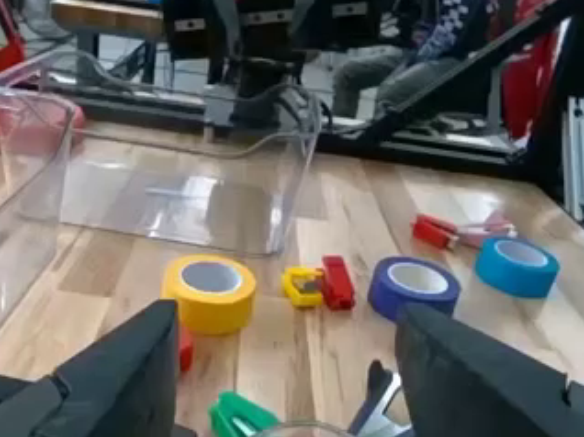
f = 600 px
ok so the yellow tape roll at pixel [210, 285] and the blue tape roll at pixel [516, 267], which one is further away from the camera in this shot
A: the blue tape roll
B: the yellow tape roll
A
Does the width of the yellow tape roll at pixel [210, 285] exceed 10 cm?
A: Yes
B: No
B
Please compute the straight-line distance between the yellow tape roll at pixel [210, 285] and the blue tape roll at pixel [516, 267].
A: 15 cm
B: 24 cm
B
